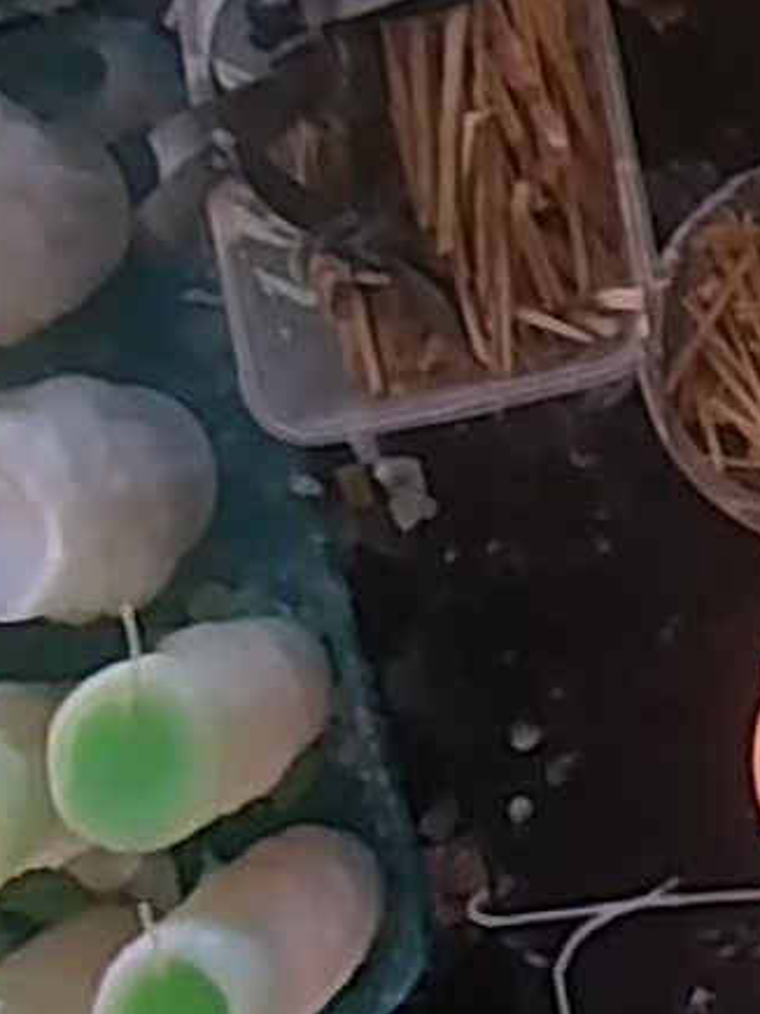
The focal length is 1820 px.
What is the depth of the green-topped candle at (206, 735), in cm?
56.5
